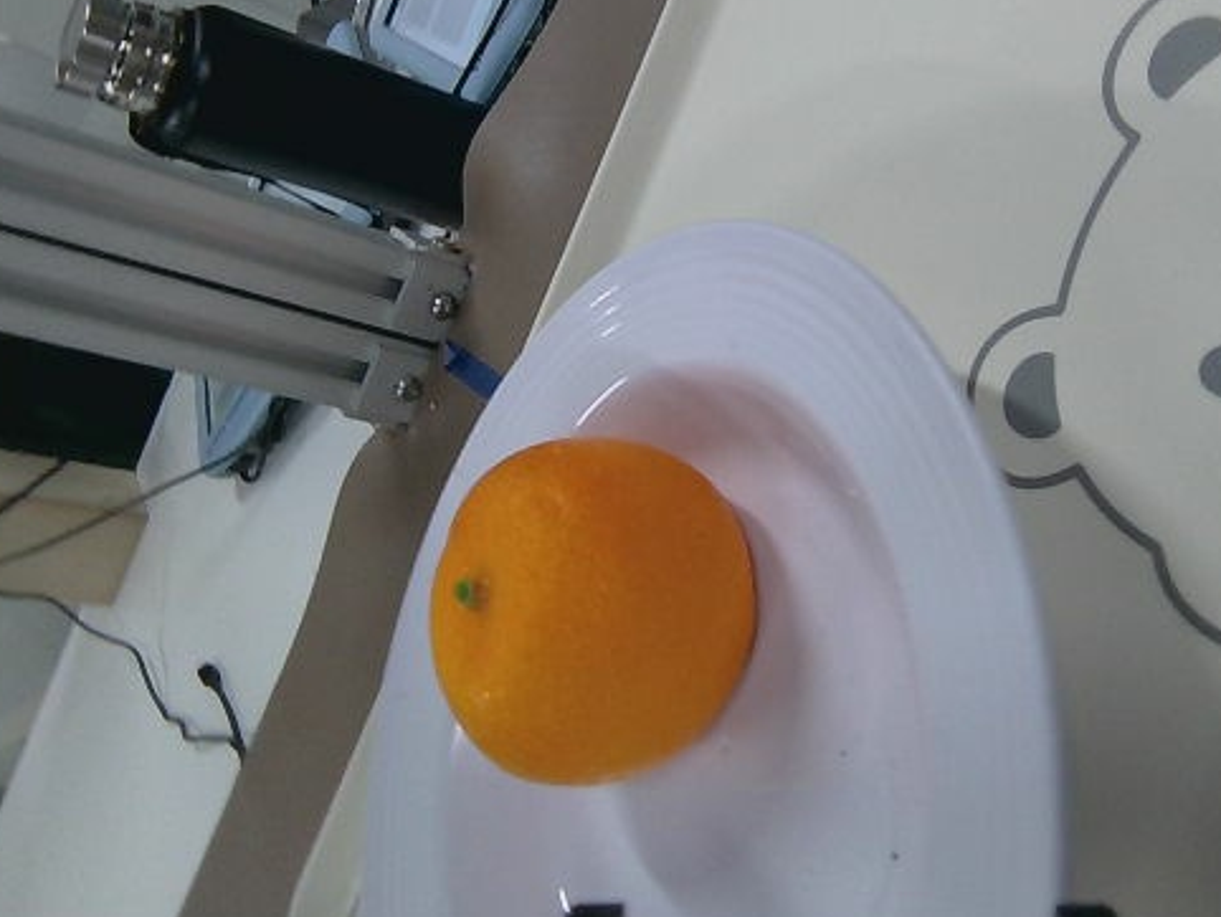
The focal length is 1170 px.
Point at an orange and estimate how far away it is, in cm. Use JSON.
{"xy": [594, 606], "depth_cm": 19.8}
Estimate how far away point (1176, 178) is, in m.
0.217
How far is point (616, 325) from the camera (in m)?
0.236
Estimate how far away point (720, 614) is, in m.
0.210
